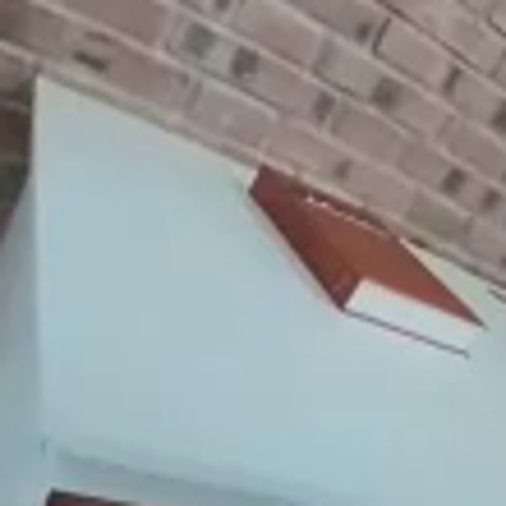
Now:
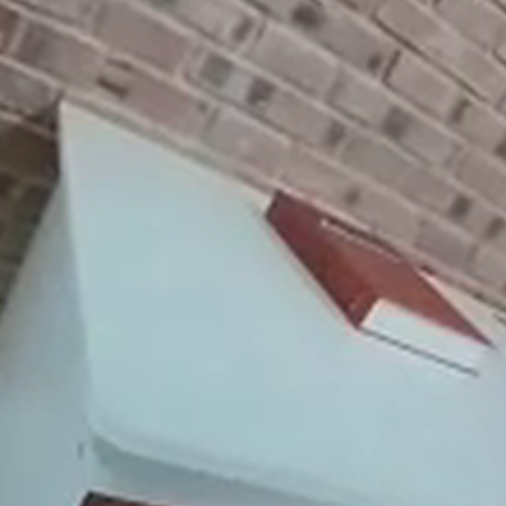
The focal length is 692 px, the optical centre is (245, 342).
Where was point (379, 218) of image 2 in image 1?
[370, 191]
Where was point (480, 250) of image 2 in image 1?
[475, 223]
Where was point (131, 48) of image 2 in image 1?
[108, 19]
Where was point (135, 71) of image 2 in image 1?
[114, 43]
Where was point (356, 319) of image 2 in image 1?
[340, 300]
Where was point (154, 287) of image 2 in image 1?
[123, 272]
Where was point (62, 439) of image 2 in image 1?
[26, 434]
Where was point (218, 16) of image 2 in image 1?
out of view
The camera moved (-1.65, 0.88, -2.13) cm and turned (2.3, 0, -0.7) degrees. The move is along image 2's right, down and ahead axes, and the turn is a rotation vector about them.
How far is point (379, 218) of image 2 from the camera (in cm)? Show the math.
Match in image 1: (370, 191)
Lens distortion: small
Corrected for the turn = (370, 191) rotated by (-2.3, 0, 0.7) degrees = (371, 221)
Shift in x = 371 − 379 = -8 px, too small to triangulate
Depth ≈ 100.6 cm
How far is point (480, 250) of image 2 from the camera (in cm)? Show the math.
Match in image 1: (475, 223)
Lens distortion: too large to triangulate
Depth ≈ 109.0 cm
